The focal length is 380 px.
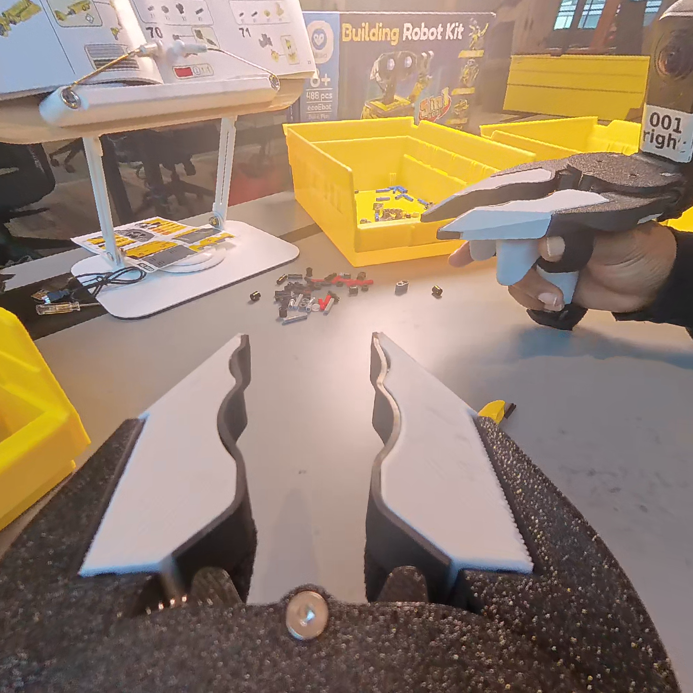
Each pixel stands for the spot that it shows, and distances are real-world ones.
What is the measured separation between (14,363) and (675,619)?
1.080ft

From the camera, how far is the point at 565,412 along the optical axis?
10.67 inches

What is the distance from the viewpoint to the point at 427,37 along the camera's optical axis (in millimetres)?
612

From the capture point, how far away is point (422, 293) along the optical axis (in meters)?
0.398

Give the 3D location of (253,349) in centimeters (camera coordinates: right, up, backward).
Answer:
(-8.1, -0.4, -31.3)

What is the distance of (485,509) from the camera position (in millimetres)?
72

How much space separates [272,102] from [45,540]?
0.444 metres

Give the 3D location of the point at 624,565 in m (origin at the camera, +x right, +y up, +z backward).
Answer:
(0.135, -0.109, -0.188)

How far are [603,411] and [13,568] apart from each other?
31.9 centimetres

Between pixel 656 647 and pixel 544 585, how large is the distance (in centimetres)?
1.4

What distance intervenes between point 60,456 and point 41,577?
161mm

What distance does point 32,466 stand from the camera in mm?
166

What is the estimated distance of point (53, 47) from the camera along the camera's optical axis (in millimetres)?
248

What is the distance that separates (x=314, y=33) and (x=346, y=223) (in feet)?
1.049

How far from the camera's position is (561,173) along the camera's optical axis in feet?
0.965

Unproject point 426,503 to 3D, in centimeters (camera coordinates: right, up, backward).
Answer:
(1.5, -3.1, -7.2)

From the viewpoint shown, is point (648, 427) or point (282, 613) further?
point (648, 427)

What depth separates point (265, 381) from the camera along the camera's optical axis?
0.282m

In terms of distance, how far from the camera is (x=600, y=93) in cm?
87.4

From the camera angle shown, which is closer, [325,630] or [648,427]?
[325,630]
